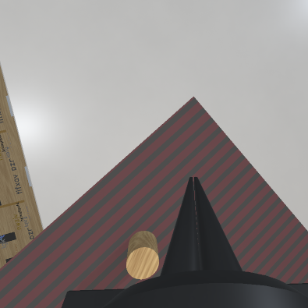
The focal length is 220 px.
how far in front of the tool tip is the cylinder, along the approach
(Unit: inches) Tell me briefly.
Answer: Around 1.2 inches forward.
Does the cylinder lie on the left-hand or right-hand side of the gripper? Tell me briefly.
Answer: Should be left.
